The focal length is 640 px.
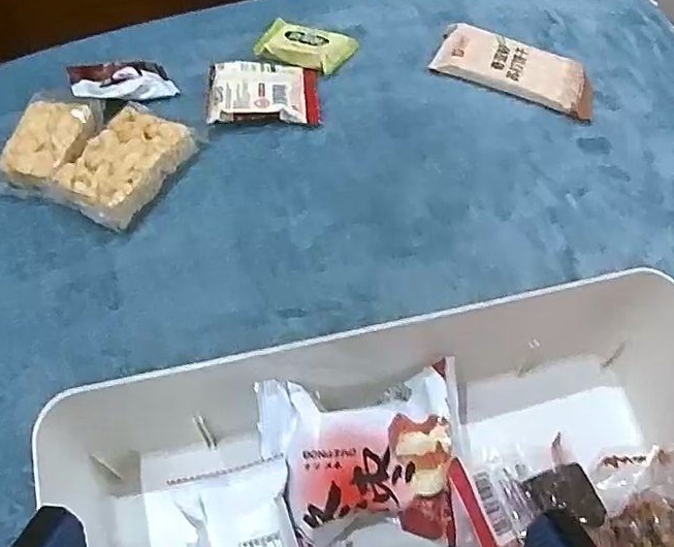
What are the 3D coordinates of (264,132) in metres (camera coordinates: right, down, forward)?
(-0.051, -0.103, 0.454)

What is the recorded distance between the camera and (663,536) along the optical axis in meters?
0.275

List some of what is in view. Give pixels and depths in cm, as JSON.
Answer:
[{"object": "red-and-white pack", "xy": [375, 475], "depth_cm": 27.0}, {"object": "tan bar", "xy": [511, 69], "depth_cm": 47.4}, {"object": "small dark wrapper", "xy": [117, 79], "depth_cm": 45.8}, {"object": "green packet", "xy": [305, 43], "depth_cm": 48.5}, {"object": "red-edged packet", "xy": [263, 95], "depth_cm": 45.3}]

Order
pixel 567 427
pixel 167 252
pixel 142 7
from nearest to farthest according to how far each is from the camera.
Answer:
pixel 567 427 → pixel 167 252 → pixel 142 7

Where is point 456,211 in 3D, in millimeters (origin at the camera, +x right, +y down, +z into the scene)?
(79, -42, 415)

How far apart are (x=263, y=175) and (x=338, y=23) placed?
0.185m

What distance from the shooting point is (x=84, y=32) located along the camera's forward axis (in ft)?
5.192

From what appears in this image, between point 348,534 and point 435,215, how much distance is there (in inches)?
8.65

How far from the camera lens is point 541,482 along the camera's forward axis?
0.971 ft

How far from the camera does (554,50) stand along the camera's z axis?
51.1cm

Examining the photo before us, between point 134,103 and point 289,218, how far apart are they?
0.478 ft

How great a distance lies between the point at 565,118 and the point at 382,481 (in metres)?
0.331

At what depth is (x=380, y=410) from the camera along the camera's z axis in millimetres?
285

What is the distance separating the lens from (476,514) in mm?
277

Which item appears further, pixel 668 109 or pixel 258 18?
pixel 258 18

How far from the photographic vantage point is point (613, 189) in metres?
0.428

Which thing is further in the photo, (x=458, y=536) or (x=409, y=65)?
(x=409, y=65)

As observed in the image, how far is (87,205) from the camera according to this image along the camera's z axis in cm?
39.4
